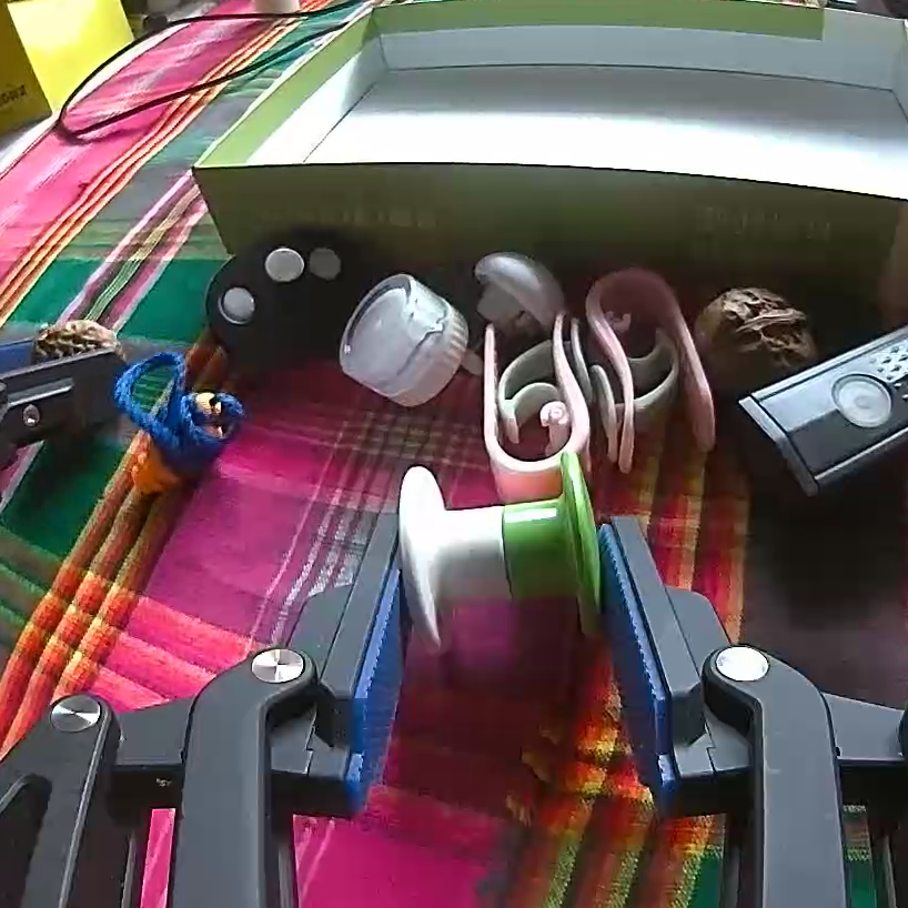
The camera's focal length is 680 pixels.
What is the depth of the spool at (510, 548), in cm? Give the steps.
True span: about 3.1 cm
Edge pixels: (401, 559), (598, 541)
Span in the image = sqrt((598 - 401)^2 + (559 - 541)^2) = 198 px
Distance = focal length * true span / span in the image = 680 * 3.1 / 198 = 10.6 cm
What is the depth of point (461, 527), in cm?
11.0
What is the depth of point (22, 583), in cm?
14.1
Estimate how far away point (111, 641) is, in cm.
12.9
